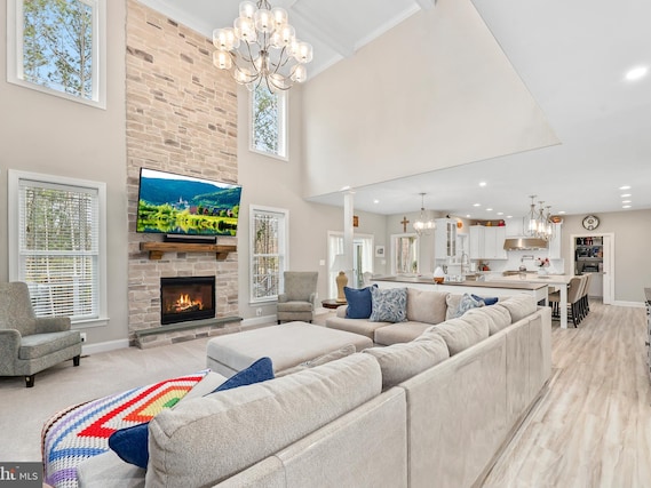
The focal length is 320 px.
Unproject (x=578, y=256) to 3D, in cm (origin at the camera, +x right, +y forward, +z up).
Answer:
(721, 913, -35)

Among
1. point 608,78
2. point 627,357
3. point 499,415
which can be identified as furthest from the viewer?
point 627,357

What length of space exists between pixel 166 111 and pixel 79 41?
1253 mm

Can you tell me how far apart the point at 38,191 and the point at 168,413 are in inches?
181

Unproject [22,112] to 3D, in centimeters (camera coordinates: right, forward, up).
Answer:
(-357, 386, 155)

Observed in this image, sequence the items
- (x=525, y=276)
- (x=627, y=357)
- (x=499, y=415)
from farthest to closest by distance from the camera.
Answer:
1. (x=525, y=276)
2. (x=627, y=357)
3. (x=499, y=415)

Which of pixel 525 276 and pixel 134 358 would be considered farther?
pixel 525 276

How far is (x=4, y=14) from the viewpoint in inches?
148

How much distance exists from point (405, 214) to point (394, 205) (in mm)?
1301

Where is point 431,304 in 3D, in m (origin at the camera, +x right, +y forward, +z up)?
(1.26, 3.80, -0.71)

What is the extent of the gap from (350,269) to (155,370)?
11.2 ft

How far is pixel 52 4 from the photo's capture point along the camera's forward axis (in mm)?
4189

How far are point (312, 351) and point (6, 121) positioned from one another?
436 cm

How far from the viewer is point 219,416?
0.81 meters

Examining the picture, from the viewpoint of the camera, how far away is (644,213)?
7739 mm

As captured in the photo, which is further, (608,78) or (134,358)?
(134,358)

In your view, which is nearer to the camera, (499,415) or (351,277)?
(499,415)

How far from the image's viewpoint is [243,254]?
5946 mm

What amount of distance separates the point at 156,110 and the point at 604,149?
19.5ft

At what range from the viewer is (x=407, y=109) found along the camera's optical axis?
5.01 meters

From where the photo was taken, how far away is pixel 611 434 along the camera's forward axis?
87.1 inches

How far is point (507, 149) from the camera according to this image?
3.90 metres

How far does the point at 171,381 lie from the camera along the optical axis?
201 centimetres
